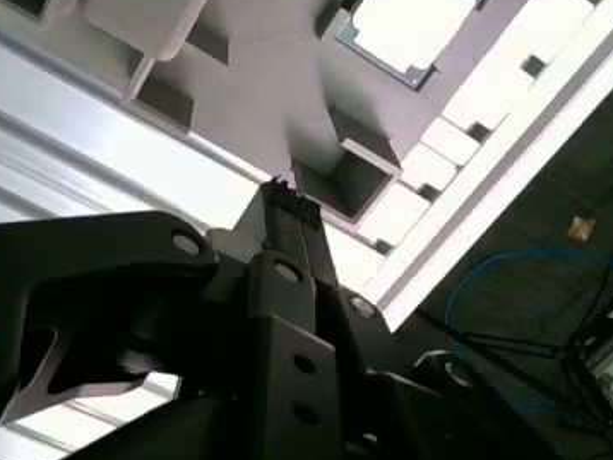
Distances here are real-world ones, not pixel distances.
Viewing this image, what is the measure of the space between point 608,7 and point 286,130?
0.518 feet

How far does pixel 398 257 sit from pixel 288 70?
12.6 cm

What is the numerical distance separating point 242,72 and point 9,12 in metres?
0.11

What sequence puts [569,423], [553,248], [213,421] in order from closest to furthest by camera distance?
[213,421] → [553,248] → [569,423]

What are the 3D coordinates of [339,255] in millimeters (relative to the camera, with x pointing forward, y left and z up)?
(387, -18, -15)

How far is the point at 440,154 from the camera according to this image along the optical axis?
1.198ft

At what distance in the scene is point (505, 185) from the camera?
0.38m

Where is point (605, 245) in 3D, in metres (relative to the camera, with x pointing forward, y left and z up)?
(1.388, -0.575, -0.033)

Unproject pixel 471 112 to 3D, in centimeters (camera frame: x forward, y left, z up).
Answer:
(35.5, -8.1, 5.9)

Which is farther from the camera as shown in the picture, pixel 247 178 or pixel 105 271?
pixel 247 178

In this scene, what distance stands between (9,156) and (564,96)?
0.28 metres

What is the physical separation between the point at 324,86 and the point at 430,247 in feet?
0.38

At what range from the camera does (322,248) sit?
15.5cm

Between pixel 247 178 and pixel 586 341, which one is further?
pixel 586 341

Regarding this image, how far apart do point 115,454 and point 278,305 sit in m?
0.04

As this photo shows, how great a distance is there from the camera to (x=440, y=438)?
0.309ft

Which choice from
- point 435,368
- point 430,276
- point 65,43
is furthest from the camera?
point 430,276

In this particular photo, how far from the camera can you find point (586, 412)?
128.2cm

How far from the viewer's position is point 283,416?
0.08m

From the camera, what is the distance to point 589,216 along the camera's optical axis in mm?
1353

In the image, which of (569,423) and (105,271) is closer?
(105,271)

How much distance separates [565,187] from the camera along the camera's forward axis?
1320 millimetres

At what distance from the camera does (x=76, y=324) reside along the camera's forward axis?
0.335 feet
